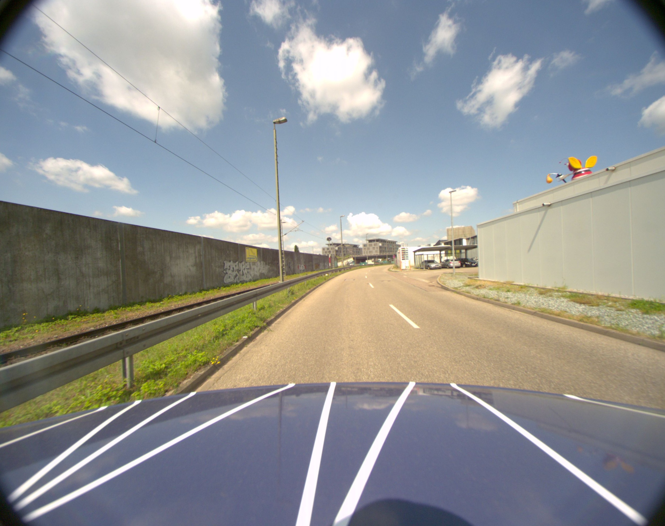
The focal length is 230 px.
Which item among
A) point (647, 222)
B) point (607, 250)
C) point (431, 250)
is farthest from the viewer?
point (431, 250)

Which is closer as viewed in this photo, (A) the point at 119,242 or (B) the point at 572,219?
(B) the point at 572,219

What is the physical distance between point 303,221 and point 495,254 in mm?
21947

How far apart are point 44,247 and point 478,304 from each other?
16.0 meters

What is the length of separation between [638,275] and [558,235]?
2.67 m

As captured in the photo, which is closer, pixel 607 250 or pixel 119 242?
pixel 607 250

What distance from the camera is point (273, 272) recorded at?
31949mm

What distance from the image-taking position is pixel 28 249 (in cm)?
793

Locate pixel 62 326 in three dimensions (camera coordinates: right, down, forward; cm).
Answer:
(-943, 212, 813)

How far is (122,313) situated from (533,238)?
17.9 meters

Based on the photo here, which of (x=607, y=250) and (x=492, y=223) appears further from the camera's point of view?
(x=492, y=223)

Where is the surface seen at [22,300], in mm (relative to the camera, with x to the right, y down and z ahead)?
(-10276, 1160, 7720)

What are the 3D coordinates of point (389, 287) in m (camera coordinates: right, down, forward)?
(3.57, 1.41, 14.91)

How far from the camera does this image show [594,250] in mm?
7239

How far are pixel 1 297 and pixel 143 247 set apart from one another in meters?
5.40

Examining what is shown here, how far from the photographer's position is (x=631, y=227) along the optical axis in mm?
6248

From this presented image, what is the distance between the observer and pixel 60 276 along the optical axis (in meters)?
8.74

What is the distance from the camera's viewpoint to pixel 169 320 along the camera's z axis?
888 cm

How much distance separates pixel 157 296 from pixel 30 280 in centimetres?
525

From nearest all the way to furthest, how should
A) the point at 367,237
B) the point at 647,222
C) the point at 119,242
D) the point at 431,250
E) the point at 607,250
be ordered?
the point at 647,222 → the point at 607,250 → the point at 119,242 → the point at 431,250 → the point at 367,237

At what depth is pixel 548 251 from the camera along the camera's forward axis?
8.92 m

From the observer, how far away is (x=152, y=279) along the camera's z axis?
12.7 metres

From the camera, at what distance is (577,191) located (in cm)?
982
